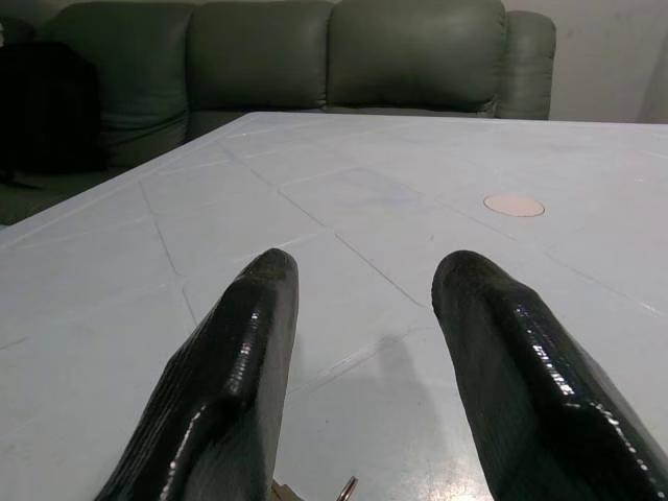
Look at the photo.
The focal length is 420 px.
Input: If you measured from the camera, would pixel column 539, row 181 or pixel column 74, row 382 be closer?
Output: pixel column 74, row 382
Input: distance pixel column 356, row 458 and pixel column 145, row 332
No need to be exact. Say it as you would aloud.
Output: one hundred twenty-four millimetres
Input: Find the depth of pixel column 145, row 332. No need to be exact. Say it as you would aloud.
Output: two hundred twelve millimetres
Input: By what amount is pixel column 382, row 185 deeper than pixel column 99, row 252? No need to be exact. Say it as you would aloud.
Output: one hundred twenty millimetres
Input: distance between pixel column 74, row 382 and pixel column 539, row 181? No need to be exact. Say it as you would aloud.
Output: four hundred sixteen millimetres
